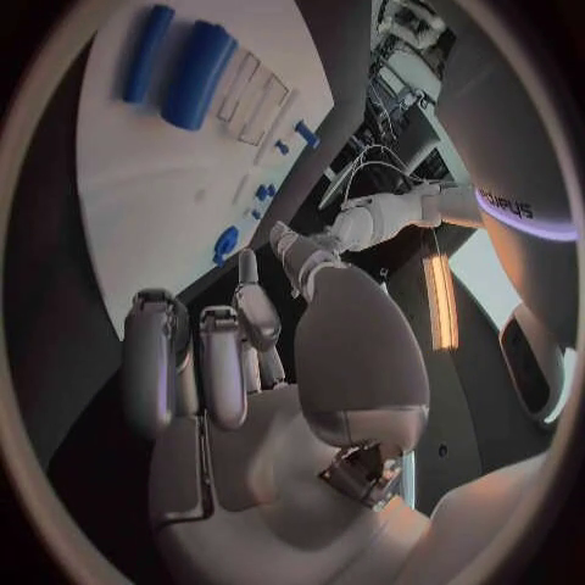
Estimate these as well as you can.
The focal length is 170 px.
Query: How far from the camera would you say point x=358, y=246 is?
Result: 33.9 cm
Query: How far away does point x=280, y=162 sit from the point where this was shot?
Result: 28.2 cm
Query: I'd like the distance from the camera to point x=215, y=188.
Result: 19.0 cm
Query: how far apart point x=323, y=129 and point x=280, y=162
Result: 15.7 cm
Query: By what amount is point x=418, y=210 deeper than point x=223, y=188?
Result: 15.9 cm
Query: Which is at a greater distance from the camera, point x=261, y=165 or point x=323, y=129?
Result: Point x=323, y=129
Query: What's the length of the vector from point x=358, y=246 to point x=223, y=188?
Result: 28.6 cm
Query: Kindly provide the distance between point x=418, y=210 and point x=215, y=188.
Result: 51.4 cm
